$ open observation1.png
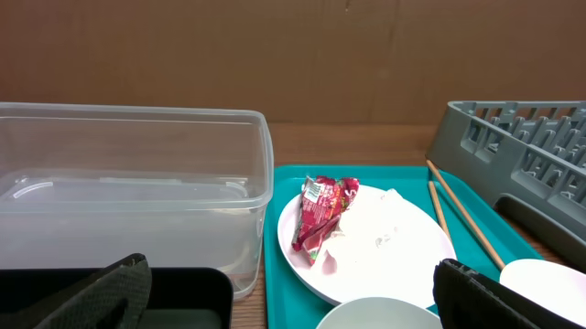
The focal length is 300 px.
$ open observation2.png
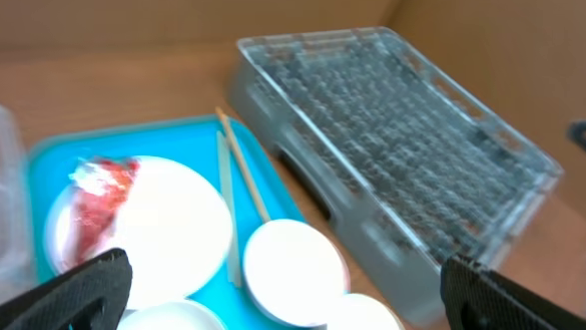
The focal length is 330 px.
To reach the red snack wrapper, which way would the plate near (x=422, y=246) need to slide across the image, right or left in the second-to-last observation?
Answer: Left.
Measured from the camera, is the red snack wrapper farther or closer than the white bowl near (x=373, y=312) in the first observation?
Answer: Farther.
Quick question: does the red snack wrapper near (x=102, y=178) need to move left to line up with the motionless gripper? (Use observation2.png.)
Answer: No.
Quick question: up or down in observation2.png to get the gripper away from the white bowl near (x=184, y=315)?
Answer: Up.
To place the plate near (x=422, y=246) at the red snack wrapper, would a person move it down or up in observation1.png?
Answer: Up.
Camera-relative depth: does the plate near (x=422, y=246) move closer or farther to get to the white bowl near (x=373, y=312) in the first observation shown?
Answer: Closer.
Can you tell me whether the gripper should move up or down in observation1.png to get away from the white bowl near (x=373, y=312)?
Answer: Up.
